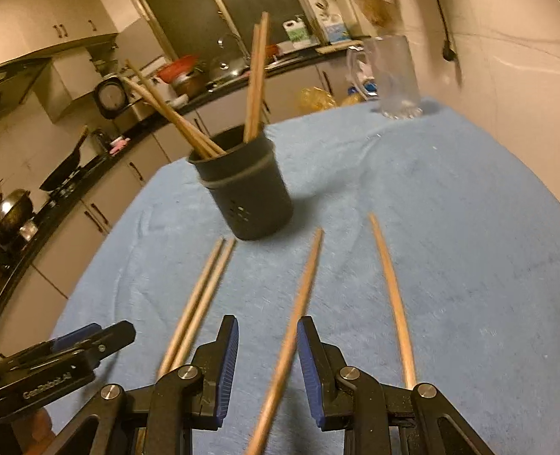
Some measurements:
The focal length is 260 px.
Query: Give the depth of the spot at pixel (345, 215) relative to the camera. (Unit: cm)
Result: 25.1cm.
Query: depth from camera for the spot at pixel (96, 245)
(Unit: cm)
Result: 95.5cm.
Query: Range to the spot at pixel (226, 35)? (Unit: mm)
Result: 1560mm.
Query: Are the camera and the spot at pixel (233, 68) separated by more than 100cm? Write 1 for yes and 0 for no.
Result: 1
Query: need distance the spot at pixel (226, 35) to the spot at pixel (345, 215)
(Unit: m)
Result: 2.026m.
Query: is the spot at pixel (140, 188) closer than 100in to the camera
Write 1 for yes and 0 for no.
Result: 1
